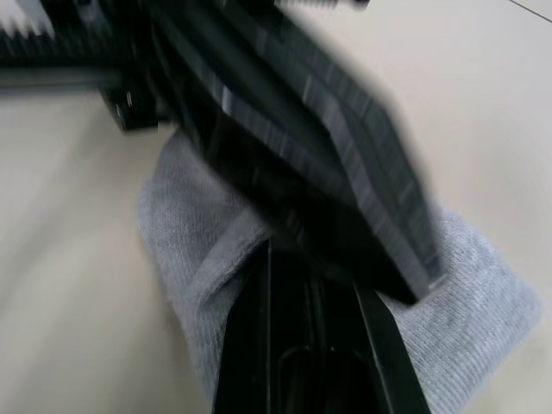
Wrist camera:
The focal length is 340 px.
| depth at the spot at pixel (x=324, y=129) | 6.0 centimeters |
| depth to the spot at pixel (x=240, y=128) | 6.0 centimeters |
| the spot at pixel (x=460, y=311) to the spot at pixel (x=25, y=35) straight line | 11.9 centimeters |
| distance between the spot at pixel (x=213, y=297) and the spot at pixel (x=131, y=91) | 6.1 centimeters |
